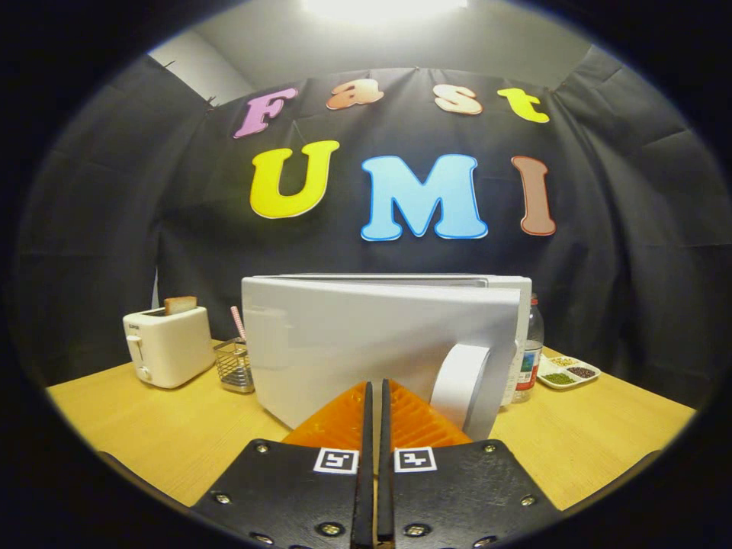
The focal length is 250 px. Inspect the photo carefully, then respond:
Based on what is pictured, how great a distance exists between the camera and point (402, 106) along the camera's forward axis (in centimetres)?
68.3

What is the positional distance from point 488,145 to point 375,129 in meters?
0.37

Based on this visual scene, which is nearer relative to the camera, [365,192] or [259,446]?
[259,446]

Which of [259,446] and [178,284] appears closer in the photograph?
[259,446]

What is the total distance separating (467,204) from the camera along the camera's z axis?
62.6 centimetres

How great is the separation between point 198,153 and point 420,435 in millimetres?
1235

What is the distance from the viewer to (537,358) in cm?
31.0

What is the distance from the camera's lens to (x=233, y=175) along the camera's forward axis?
744 mm

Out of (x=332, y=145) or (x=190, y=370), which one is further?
(x=332, y=145)

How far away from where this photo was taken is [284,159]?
2.361ft

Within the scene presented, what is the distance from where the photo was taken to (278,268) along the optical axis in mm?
713

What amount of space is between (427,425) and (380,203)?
65.0 centimetres

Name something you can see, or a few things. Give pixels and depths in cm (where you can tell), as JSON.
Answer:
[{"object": "desk", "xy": [137, 435]}, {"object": "microwave", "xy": [381, 343]}, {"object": "wire basket", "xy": [235, 366]}, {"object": "bottle", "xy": [530, 351], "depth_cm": 30.9}, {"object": "toaster", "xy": [168, 347]}]

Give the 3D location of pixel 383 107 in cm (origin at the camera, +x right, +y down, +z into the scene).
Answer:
(4.8, -68.4, 69.4)

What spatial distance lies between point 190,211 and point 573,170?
1.41 meters

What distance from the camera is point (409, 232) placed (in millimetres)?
650

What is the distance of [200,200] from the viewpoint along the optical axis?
0.75 meters

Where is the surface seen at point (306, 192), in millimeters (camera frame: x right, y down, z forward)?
(-178, -281, 698)
